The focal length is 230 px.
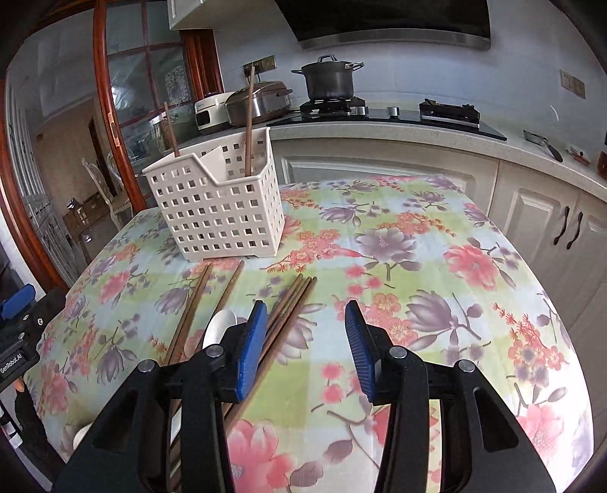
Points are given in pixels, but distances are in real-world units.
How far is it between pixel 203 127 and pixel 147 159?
0.433 m

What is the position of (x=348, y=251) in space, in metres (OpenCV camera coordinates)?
(0.053, 0.001, 0.283)

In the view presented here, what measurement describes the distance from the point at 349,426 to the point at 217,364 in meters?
0.119

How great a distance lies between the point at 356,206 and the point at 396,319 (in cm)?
22.1

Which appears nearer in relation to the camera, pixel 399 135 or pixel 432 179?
pixel 432 179

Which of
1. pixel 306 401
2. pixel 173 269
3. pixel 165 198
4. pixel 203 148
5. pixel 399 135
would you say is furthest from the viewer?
pixel 399 135

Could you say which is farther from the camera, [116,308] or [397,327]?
[116,308]

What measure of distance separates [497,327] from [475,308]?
0.032 meters

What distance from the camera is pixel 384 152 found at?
0.572 metres

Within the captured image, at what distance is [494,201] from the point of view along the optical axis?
466 mm

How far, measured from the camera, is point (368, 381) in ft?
0.214

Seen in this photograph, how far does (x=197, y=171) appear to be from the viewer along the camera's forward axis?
0.222m

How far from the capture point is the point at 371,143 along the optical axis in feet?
1.888

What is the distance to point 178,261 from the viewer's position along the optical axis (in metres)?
0.317

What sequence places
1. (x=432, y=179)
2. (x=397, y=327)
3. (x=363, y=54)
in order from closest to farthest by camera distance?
1. (x=397, y=327)
2. (x=432, y=179)
3. (x=363, y=54)

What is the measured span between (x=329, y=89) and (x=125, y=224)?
2814 mm

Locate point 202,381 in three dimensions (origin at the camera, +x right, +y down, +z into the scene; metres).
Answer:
(-0.032, 0.041, 0.061)

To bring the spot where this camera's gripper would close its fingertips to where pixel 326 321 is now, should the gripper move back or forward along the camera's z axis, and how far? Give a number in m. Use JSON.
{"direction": "forward", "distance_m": 0.079}

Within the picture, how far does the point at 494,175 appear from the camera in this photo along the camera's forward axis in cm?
43.0

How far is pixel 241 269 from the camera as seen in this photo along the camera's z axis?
28.2 centimetres

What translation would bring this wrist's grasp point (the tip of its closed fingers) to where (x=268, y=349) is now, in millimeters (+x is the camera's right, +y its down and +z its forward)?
(-33, 49, 60)

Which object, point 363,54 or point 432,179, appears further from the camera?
point 363,54

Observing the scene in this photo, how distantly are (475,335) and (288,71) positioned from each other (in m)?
1.422

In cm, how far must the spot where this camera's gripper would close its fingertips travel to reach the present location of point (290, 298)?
10.6

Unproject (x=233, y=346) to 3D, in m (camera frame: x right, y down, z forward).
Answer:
(-0.027, 0.036, 0.081)

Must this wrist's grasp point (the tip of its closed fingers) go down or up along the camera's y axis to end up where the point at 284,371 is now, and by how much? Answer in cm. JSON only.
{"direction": "down", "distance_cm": 6.1}

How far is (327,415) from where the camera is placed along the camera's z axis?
13.8 cm
